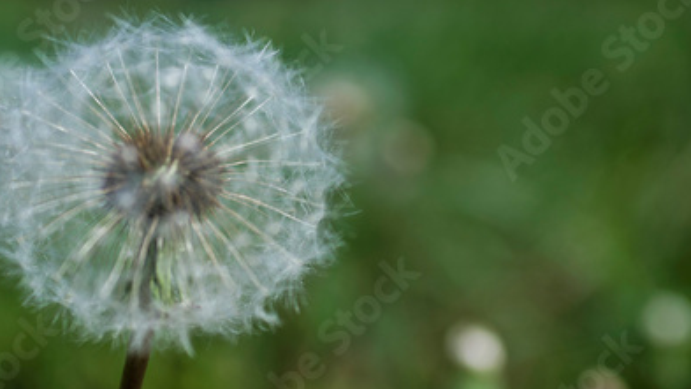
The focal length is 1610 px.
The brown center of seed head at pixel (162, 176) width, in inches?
0.6 inches wide.
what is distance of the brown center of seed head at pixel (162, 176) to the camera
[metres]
Estimated at 0.204 metres.
